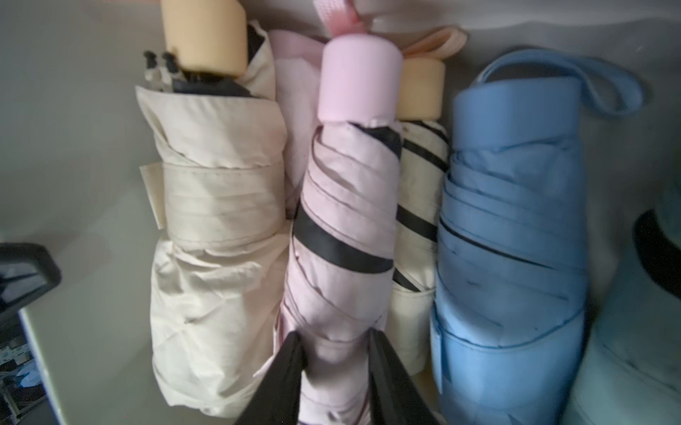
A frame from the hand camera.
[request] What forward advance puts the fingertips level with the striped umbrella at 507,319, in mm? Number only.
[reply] 6
